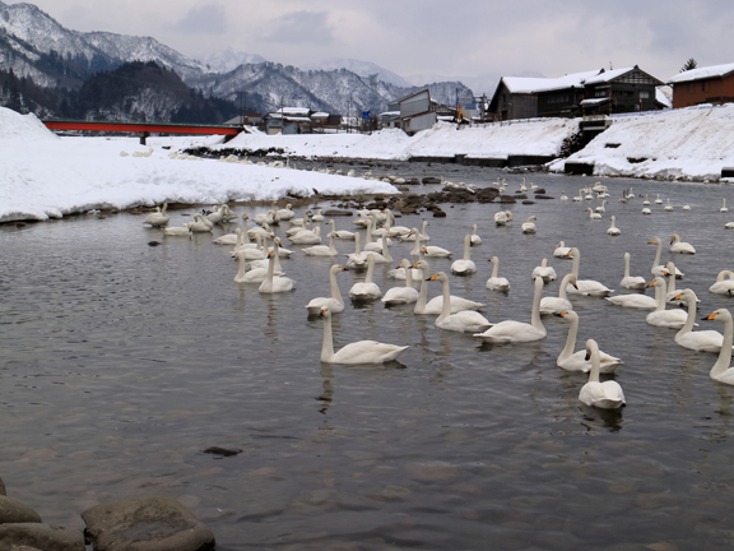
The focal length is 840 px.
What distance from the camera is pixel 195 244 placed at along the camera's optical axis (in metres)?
27.7

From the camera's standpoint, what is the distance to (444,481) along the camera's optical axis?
26.5ft

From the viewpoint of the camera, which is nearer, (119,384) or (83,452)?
(83,452)

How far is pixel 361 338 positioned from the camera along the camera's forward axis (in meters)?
14.3

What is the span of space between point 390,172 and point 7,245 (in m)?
56.0

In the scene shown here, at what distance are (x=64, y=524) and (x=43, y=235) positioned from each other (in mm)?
22888

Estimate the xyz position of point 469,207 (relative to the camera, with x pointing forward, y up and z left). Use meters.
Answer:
(43.00, 3.51, -5.30)

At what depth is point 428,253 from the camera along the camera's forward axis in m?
23.7

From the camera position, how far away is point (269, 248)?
74.2ft

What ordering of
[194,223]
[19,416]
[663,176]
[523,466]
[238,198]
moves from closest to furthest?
[523,466] → [19,416] → [194,223] → [238,198] → [663,176]

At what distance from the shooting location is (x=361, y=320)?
1578cm

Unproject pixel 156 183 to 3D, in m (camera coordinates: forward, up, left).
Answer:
(42.01, 4.45, 9.98)

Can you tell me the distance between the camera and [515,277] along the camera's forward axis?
20.2 meters

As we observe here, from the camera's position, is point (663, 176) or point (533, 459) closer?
point (533, 459)

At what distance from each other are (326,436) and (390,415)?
104 centimetres

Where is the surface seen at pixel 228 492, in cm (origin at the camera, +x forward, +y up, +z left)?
(799, -199, 124)

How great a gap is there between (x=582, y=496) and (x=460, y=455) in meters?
1.48

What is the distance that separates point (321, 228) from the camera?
3223cm

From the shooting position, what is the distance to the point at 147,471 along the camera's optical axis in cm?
855

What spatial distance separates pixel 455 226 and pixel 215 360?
838 inches

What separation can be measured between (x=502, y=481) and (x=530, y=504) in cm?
54

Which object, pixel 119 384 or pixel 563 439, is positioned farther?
pixel 119 384

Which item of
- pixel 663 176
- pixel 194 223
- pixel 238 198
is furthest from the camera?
pixel 663 176
